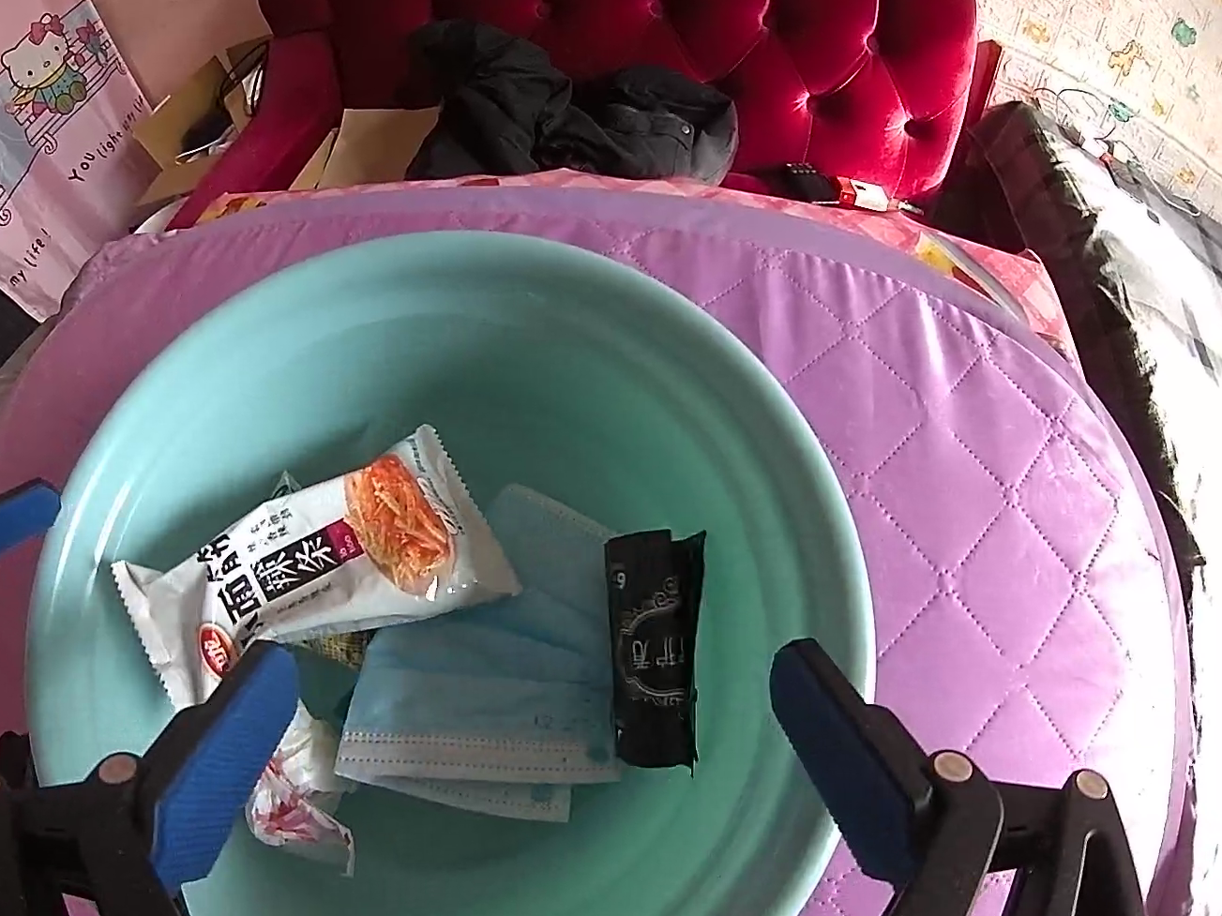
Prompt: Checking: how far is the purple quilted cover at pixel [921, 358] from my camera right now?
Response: about 24.3 centimeters

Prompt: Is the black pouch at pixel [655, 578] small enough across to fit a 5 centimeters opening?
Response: yes

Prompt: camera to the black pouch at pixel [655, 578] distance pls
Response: about 17.3 centimeters

